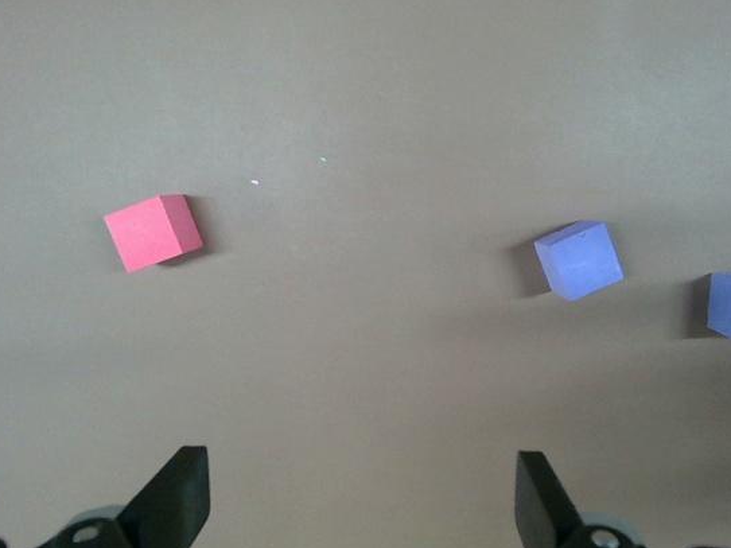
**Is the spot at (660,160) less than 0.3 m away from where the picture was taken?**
No.

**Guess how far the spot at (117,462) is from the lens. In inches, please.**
Close to 25 in.

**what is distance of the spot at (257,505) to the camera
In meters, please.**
About 0.63 m from the camera.

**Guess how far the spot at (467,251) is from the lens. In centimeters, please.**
It's roughly 56 cm from the lens.

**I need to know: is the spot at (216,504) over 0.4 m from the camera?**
Yes.

